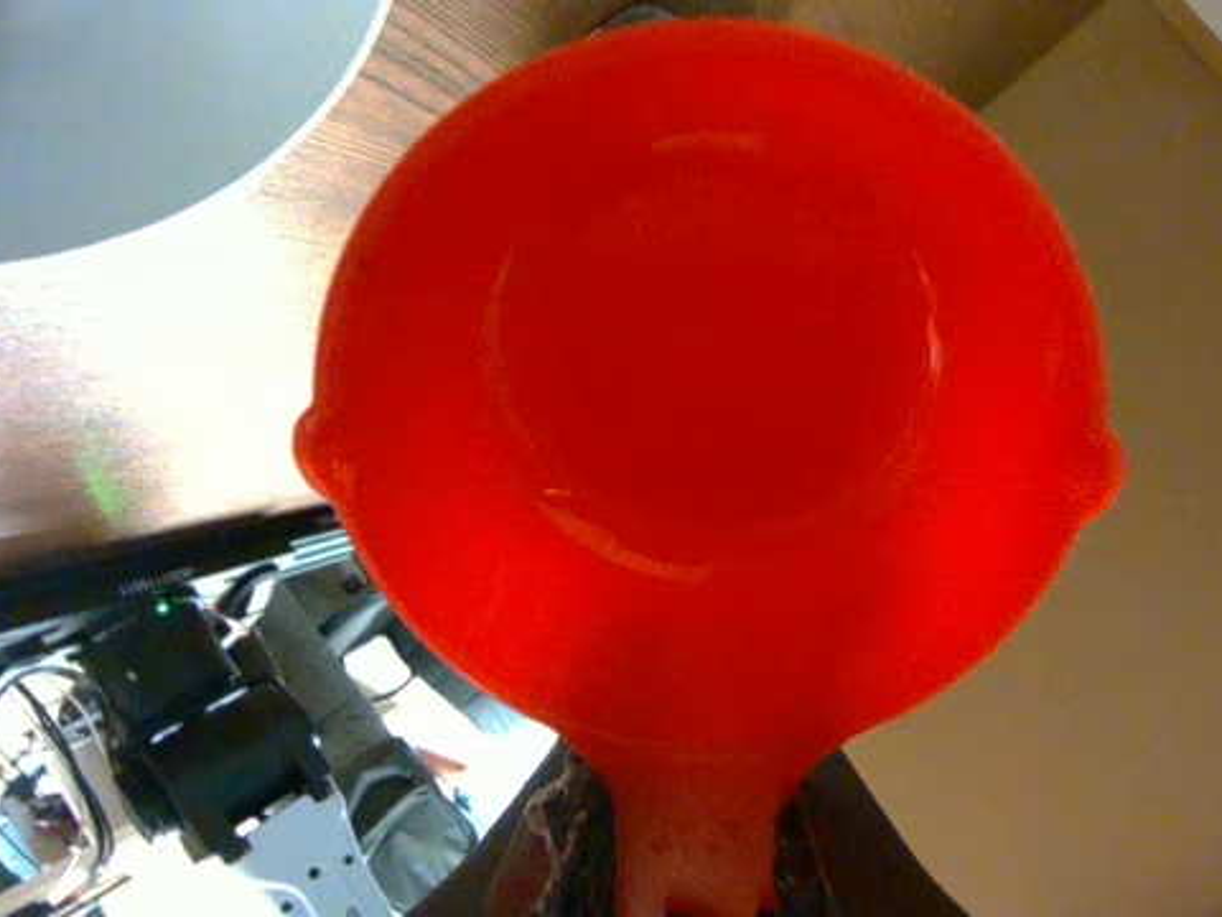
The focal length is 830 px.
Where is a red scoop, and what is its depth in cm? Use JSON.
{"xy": [709, 457], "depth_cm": 8.9}
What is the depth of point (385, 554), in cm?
7.9
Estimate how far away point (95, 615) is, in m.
0.426
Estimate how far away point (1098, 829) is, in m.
0.793
